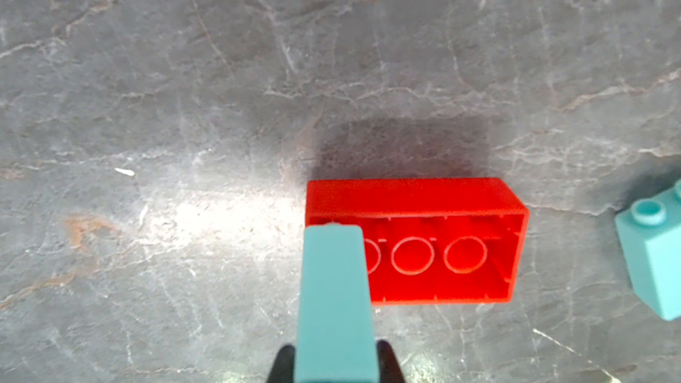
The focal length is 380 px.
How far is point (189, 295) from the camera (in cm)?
14.2
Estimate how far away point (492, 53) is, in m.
0.12
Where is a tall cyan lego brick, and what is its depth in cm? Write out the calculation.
Position in the image: (335, 346)
Edges: (297, 345), (375, 345)
Size in the image = 375 − 297 = 78 px
True size ≈ 1.5 cm
Depth = focal length × true size / size in the image = 380 × 1.5 / 78 = 7.3 cm
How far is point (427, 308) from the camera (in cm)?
15.2
